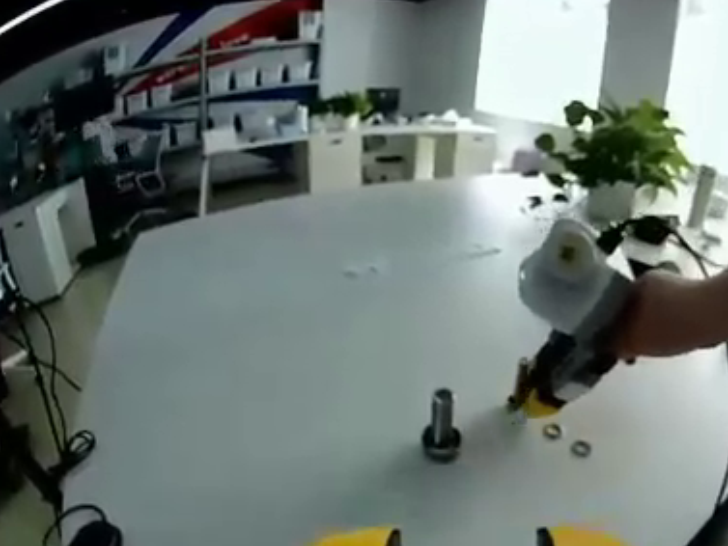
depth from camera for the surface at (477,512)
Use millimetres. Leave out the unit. 269
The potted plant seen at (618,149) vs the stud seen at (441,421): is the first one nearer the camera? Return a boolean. false
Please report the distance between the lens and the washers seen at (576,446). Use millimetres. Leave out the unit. 314
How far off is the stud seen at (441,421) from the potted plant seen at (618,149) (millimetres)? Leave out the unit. 858
